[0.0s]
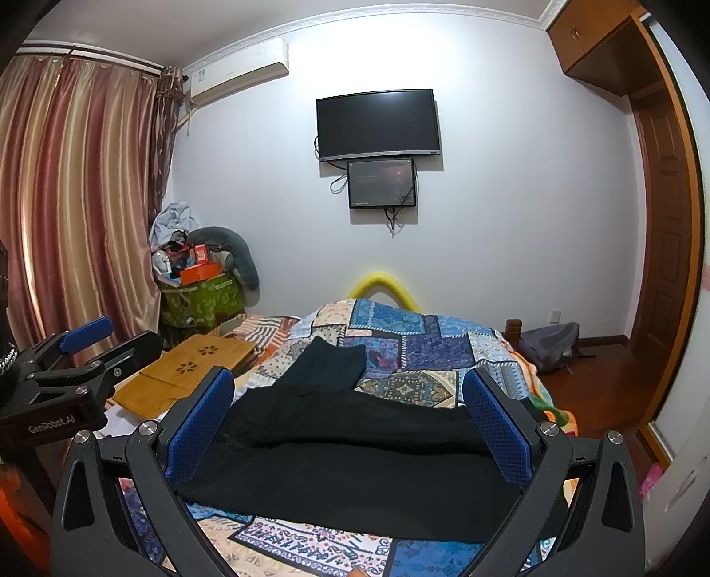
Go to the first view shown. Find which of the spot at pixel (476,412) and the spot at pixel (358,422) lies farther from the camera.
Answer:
spot at pixel (358,422)
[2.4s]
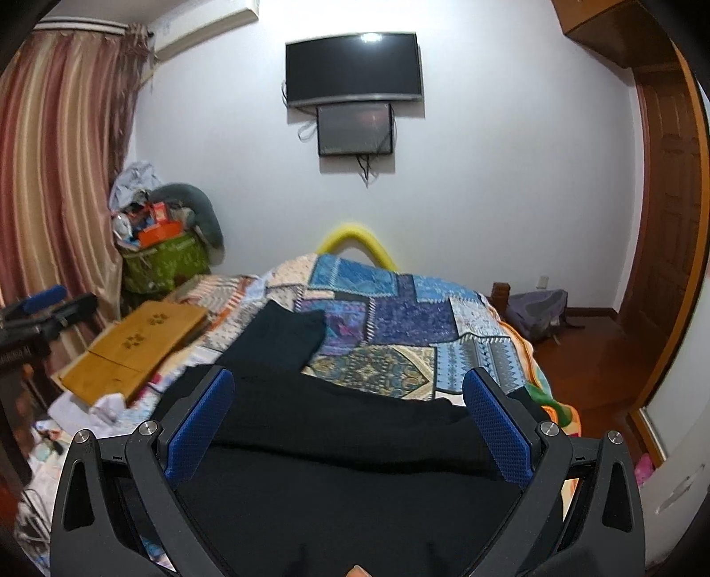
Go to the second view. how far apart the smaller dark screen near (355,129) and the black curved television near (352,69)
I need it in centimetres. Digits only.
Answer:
36.0
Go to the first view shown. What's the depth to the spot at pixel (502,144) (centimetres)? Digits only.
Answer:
128.3
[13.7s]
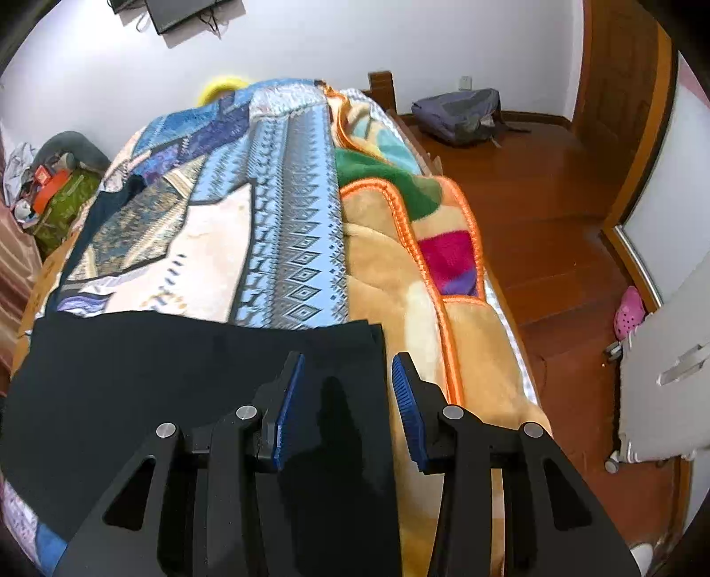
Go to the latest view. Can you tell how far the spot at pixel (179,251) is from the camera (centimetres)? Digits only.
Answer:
22.5
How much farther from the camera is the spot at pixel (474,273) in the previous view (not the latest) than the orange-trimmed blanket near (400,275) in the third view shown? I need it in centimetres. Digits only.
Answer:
134.2
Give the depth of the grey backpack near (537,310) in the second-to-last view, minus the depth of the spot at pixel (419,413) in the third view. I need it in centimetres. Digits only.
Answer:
118.5
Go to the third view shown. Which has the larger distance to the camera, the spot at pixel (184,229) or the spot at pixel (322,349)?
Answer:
spot at pixel (184,229)
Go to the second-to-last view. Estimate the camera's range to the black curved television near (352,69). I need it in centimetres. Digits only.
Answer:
106.5
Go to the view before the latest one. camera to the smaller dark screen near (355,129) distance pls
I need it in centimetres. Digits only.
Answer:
121.8
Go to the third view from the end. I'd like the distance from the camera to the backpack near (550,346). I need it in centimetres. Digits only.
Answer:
127.4
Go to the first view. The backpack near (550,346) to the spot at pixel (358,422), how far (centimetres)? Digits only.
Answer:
145.9
